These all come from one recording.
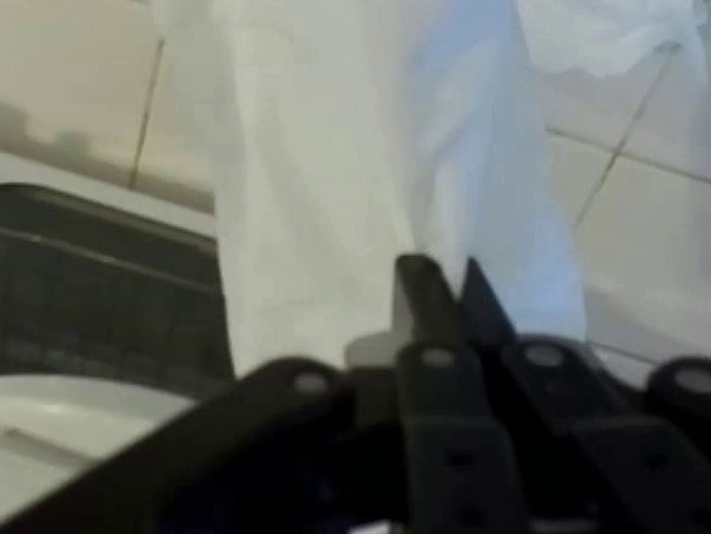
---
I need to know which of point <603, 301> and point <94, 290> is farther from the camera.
point <603, 301>

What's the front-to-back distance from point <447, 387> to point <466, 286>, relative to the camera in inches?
1.3 inches

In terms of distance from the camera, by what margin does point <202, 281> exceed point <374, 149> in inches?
9.9 inches

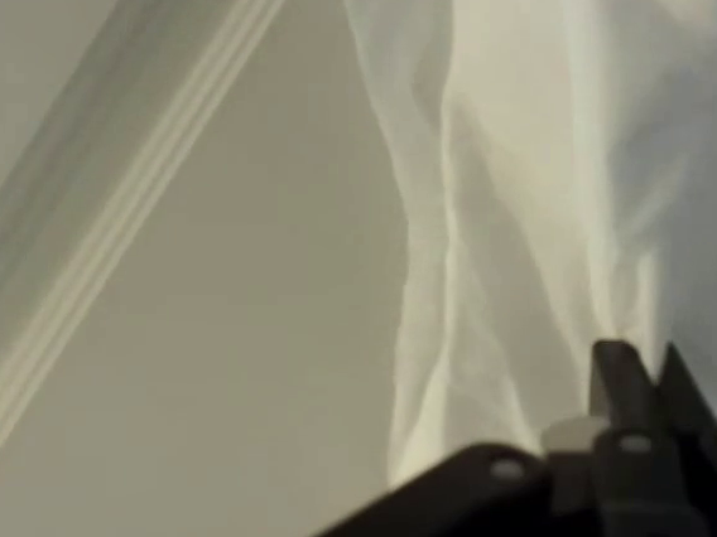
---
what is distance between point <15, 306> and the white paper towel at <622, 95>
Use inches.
5.7 inches

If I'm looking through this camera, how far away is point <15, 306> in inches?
8.8 inches

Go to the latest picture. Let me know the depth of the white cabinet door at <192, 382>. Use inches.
8.8 inches

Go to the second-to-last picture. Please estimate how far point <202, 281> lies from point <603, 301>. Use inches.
8.5 inches

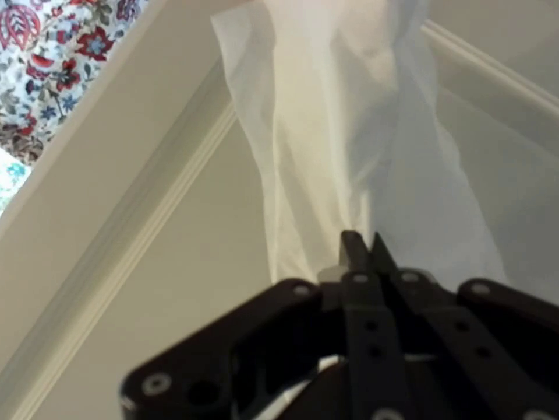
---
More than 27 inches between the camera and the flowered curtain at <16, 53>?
no

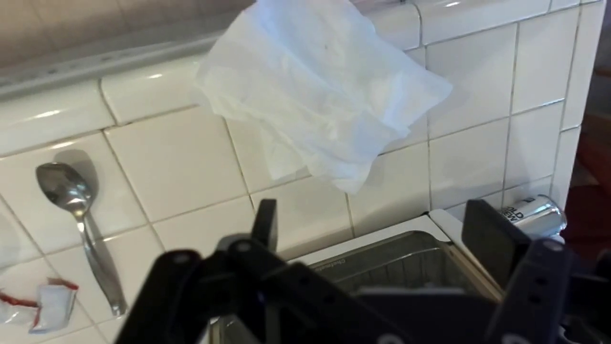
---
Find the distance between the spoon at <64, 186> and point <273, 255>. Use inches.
12.2 inches

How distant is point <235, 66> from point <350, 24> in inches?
4.3 inches

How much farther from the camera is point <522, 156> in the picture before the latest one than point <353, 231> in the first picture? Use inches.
2.8 inches

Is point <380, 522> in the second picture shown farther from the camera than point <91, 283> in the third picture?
no

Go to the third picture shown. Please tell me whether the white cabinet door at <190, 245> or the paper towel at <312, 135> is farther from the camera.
the white cabinet door

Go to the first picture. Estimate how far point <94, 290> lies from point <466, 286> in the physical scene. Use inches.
11.4 inches

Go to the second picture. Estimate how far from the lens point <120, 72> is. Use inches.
8.6 inches

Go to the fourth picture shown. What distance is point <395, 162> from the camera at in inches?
16.7 inches

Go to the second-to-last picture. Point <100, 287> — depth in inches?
10.1 inches

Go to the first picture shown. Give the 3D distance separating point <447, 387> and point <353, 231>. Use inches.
2.2 inches

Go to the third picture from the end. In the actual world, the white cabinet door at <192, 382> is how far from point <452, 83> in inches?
3.7 inches

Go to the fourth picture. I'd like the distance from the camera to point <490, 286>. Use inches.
13.0 inches

